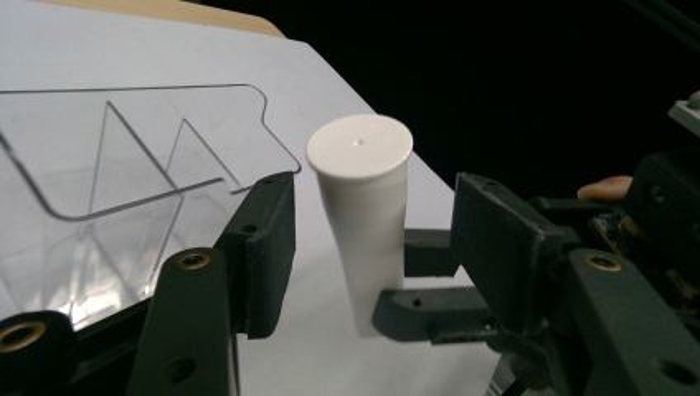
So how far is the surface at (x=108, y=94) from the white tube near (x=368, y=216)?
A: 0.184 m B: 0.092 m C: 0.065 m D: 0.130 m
D
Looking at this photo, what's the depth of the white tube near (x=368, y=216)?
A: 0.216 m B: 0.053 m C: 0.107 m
C
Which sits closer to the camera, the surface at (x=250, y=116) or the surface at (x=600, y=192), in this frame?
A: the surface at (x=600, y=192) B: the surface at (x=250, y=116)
A
